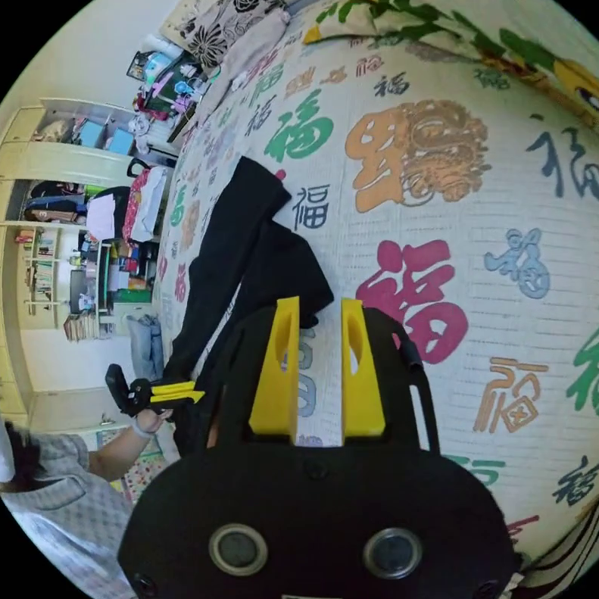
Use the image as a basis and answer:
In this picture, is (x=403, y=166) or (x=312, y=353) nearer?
(x=403, y=166)

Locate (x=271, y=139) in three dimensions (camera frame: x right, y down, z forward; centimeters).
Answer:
(-5.4, -27.2, 30.9)

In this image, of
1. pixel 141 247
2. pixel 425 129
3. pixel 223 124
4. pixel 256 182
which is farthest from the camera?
pixel 141 247

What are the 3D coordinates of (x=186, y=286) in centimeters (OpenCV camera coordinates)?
(-29.5, -3.5, 52.0)

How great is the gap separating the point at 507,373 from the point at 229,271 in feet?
1.213

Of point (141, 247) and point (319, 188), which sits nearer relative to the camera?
point (319, 188)

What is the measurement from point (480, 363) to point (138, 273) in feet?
8.921

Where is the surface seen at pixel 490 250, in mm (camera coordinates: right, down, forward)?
(151, -41, 125)

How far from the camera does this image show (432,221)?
6.18 inches

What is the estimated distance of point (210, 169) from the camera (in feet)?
1.595

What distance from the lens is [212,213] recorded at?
1.281 feet

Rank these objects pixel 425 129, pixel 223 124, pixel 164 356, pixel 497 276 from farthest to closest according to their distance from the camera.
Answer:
pixel 164 356
pixel 223 124
pixel 425 129
pixel 497 276

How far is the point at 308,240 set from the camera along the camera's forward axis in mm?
244

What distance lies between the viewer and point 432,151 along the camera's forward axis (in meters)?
0.153

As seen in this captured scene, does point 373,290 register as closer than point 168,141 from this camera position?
Yes

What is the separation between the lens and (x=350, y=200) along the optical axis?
211 millimetres

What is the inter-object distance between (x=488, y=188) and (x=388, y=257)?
4.50 inches

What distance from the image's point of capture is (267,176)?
29.5 cm

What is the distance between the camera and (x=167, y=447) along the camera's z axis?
1410mm

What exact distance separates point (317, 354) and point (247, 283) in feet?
0.457

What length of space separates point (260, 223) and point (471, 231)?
0.255m

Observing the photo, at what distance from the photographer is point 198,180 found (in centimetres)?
54.9

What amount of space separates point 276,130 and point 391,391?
407 millimetres
